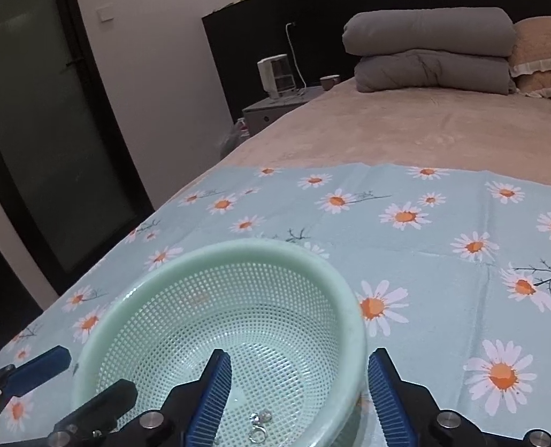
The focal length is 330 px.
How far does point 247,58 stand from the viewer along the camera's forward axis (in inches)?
74.05

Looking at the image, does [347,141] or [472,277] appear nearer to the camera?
[472,277]

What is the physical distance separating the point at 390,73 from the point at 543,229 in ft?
3.225

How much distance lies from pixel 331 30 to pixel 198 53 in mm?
874

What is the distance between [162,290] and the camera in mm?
271

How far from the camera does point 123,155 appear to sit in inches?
61.94

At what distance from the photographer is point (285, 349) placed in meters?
0.259

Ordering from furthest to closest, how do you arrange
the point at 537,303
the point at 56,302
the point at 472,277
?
1. the point at 56,302
2. the point at 472,277
3. the point at 537,303

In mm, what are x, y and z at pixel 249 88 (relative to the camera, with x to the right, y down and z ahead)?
(-174, -878, 2007)

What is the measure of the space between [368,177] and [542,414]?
16.42 inches

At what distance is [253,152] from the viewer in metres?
0.780

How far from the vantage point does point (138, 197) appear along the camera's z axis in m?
1.682

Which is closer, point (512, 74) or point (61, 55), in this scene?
point (512, 74)

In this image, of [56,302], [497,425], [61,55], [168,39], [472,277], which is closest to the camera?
[497,425]

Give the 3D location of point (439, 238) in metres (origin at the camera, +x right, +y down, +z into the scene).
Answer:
(0.178, 0.012, 0.328)

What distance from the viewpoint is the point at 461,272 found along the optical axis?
0.276m

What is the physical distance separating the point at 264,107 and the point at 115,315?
1.480m

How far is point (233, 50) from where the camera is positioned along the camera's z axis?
189.7 cm

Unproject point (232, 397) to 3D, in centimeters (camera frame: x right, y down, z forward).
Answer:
(-3.5, 13.5, 23.2)

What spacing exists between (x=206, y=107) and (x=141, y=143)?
0.551 meters

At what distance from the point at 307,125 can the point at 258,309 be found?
684mm

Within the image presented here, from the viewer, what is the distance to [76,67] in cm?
127.6

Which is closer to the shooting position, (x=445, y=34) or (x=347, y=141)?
(x=347, y=141)
